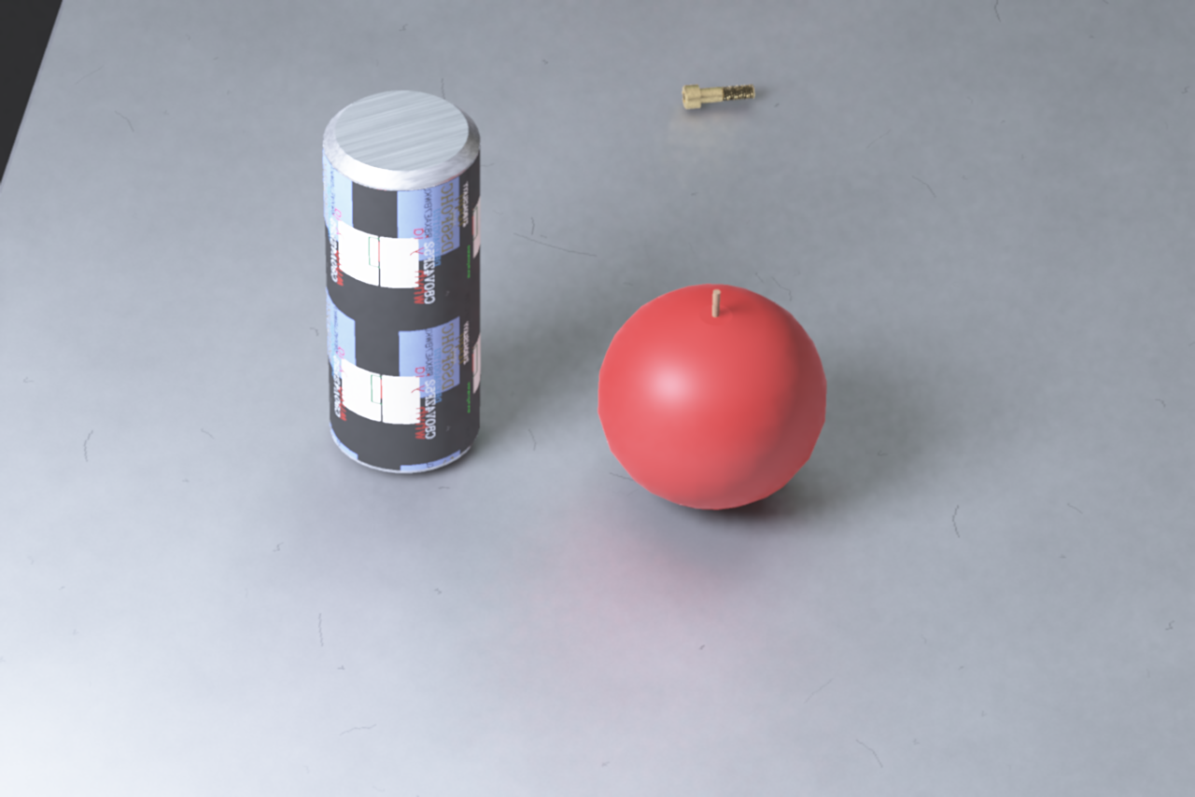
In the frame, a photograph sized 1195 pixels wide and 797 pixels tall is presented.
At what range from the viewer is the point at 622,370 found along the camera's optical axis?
1630mm

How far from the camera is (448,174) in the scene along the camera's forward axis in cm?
159.1

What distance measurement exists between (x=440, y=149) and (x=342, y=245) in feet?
0.16

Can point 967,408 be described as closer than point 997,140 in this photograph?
Yes

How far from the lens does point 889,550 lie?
164.8 centimetres

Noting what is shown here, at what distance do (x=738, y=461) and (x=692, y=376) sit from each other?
33 mm

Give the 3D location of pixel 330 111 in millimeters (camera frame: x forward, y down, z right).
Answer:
(1834, -110, -102)

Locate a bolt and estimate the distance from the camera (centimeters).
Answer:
(714, 94), 183.5 centimeters

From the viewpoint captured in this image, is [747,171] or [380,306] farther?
[747,171]

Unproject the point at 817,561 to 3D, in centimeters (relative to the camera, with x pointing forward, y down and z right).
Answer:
(164.3, 5.6, 7.6)

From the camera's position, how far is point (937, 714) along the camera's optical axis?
1586mm

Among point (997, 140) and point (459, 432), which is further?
point (997, 140)

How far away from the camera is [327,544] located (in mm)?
1645

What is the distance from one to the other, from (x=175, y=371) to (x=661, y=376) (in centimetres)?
19.8

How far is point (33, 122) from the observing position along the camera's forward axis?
1.82 metres

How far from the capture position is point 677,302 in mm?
1637

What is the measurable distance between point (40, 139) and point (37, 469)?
191 mm

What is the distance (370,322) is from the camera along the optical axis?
5.338ft
